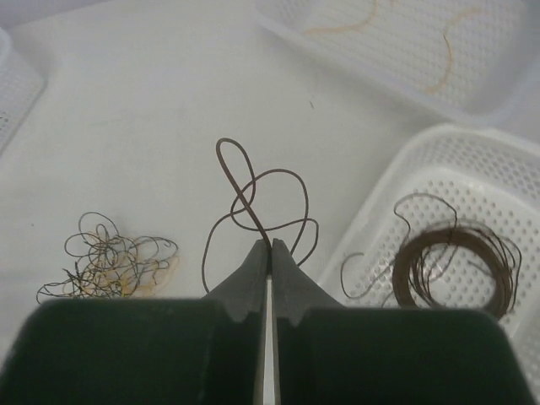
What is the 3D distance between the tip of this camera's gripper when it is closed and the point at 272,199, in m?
0.356

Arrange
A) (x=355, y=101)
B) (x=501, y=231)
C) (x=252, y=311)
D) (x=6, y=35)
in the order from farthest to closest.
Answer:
(x=6, y=35) → (x=355, y=101) → (x=501, y=231) → (x=252, y=311)

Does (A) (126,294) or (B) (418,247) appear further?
(A) (126,294)

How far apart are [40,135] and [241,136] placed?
41.5cm

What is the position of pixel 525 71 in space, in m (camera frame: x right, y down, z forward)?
(0.269, -0.140, 0.348)

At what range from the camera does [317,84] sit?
519 mm

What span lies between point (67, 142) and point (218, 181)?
32.3 cm

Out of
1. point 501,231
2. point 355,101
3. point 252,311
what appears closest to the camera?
point 252,311

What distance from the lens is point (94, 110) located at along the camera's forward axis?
612mm

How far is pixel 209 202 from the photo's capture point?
52.8 cm

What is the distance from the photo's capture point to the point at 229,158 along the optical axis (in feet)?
1.751

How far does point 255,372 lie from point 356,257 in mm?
383

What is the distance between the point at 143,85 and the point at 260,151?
0.869 ft

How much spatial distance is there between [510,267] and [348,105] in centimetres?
30.5

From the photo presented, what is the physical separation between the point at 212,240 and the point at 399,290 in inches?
10.98

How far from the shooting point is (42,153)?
2.041 feet

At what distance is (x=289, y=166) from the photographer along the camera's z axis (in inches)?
19.99

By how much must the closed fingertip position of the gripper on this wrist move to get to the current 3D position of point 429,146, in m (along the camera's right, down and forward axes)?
(0.183, -0.083, 0.230)

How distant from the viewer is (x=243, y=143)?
1.746 feet

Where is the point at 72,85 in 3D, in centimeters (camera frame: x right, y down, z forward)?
(-39.2, -22.9, 63.6)

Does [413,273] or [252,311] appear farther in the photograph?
[413,273]

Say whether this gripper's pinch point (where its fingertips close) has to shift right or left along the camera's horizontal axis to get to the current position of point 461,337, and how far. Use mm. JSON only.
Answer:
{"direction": "right", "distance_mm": 20}

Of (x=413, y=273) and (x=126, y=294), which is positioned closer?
(x=413, y=273)

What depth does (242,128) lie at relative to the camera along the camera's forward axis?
21.14 inches

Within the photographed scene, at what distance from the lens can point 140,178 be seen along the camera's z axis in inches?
22.20

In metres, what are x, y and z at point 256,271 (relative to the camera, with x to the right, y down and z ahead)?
(-0.005, 0.020, 0.098)

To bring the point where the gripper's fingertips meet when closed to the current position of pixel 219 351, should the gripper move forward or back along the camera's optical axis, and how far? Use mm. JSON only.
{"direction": "back", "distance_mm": 110}
